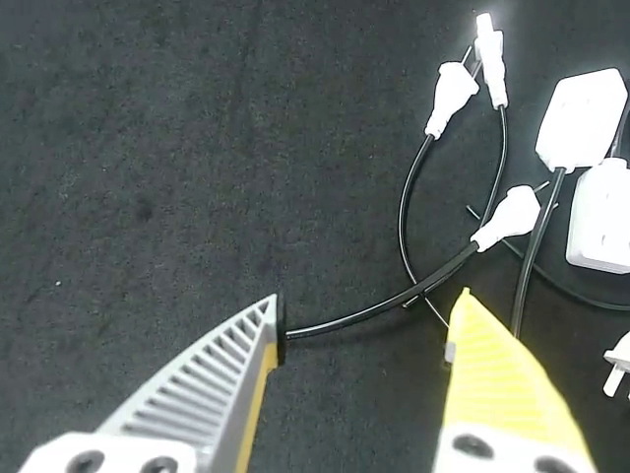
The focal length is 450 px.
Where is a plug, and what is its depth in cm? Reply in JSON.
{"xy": [512, 211], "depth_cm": 21.8}
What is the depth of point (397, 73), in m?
0.249
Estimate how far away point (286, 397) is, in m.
0.210
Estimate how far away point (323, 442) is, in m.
0.206
